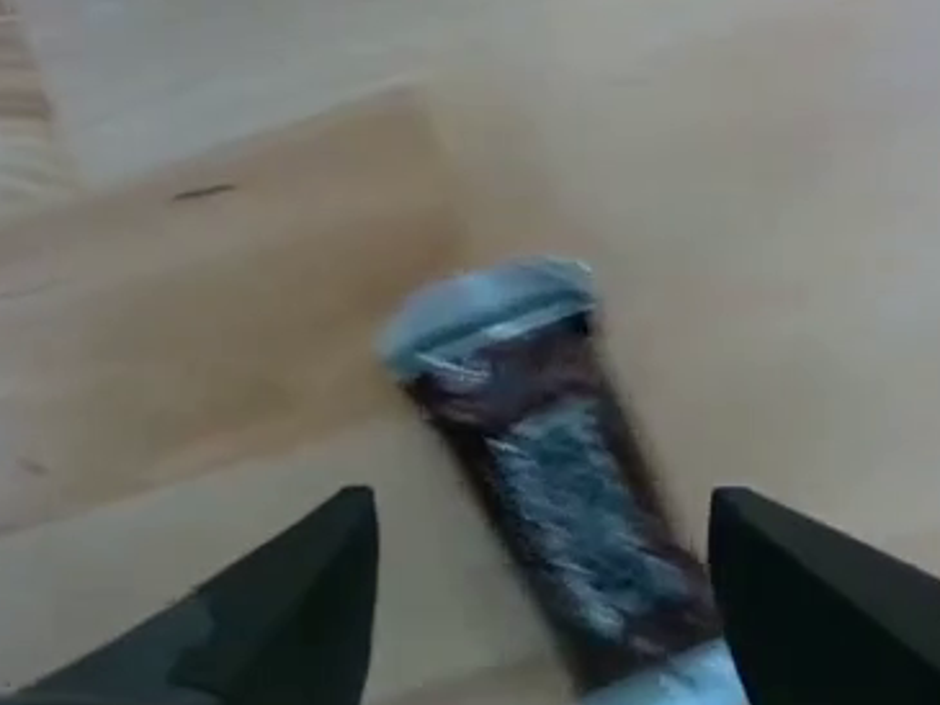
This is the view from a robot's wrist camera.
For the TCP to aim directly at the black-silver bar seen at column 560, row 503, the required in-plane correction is 2 millimetres right and 0 millimetres up.
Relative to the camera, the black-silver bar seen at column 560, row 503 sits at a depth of 113 millimetres.
